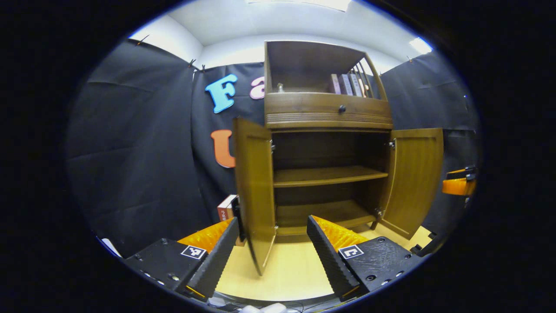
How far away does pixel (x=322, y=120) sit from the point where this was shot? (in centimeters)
That's 45.3 cm.
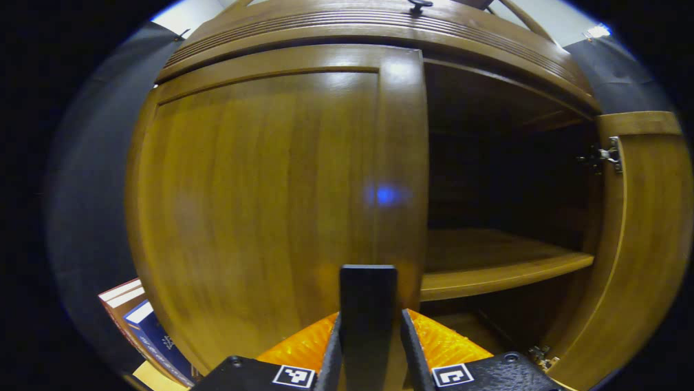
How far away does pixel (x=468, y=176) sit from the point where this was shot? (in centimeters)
That's 49.3 cm.
